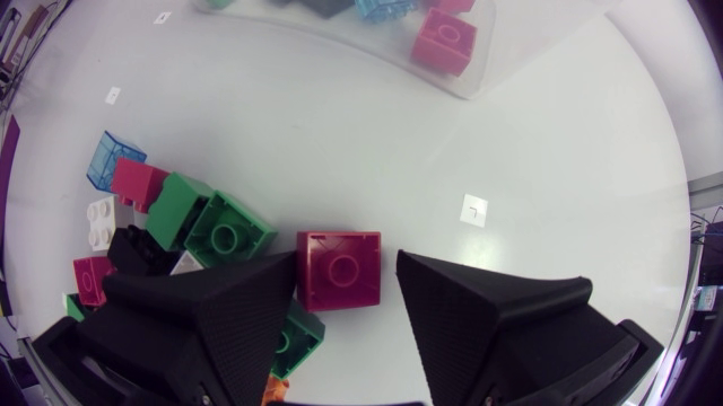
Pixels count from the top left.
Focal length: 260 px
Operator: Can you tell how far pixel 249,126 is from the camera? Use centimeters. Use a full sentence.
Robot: Looking through the camera, pixel 249,126 is about 13.2 centimeters away.
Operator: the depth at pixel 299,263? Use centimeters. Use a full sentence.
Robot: The camera is separated from pixel 299,263 by 11.2 centimeters.
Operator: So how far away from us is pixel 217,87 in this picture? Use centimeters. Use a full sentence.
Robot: Measured from the camera, pixel 217,87 is 13.5 centimeters away.
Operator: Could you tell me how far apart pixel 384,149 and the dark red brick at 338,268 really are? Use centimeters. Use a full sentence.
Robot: Between pixel 384,149 and the dark red brick at 338,268, the distance is 6.5 centimeters.
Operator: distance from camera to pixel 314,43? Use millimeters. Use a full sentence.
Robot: The depth of pixel 314,43 is 142 millimeters.
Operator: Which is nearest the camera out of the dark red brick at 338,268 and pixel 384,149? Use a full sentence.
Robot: Looking at the dark red brick at 338,268 and pixel 384,149, what sits nearer the lens is the dark red brick at 338,268.
